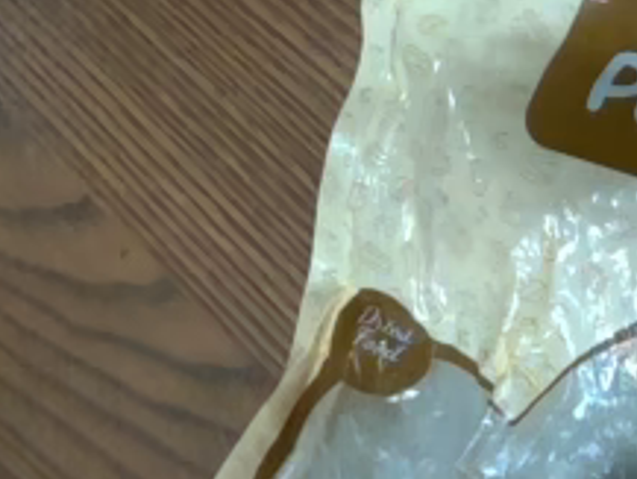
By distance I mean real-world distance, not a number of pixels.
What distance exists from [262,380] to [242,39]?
0.078 meters

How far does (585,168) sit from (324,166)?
6.0 cm

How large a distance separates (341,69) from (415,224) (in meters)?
0.042

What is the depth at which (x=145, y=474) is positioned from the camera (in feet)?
0.765

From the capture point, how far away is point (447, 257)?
0.607 feet

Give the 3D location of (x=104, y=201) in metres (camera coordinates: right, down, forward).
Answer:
(-0.053, -0.009, 0.238)

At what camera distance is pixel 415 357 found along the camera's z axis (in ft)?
0.618

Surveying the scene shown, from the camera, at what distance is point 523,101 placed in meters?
0.174

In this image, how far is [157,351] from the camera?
0.231m

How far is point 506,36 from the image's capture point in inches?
7.03

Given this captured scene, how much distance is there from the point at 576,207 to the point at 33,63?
0.482 ft

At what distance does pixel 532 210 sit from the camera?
6.81 inches

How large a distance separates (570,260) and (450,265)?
0.024 meters

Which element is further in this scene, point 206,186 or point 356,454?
point 206,186

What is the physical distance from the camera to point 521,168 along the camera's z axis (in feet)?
0.570

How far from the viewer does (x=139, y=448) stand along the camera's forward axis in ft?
0.768

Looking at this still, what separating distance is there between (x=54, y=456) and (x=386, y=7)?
5.57 inches

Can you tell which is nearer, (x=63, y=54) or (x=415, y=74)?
(x=415, y=74)

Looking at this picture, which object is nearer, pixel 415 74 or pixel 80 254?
pixel 415 74

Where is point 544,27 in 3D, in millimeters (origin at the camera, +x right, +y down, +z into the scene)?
(40, -38, 176)

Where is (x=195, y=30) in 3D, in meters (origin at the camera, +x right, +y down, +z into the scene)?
(-0.029, -0.048, 0.226)
